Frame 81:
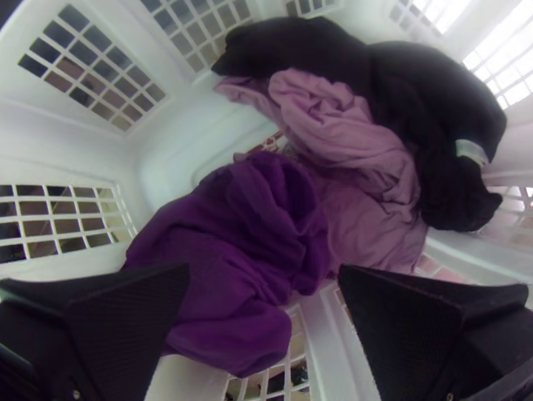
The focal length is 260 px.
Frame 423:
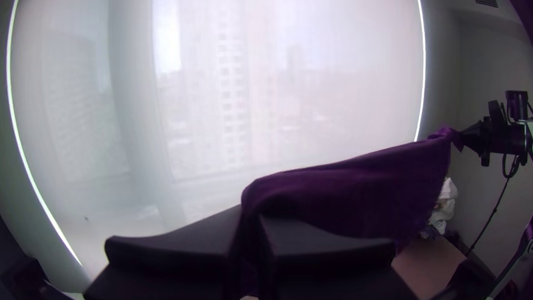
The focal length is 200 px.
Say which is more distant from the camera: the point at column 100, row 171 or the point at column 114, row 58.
The point at column 100, row 171.
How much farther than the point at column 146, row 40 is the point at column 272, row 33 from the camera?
4.8 in.
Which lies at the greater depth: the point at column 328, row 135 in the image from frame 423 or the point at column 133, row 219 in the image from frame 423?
The point at column 328, row 135 in the image from frame 423.
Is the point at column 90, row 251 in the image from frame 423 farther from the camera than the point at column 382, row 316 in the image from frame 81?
Yes.
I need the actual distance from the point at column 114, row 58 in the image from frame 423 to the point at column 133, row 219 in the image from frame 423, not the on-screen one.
23.0 in.
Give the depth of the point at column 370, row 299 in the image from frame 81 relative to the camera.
3.2 in.
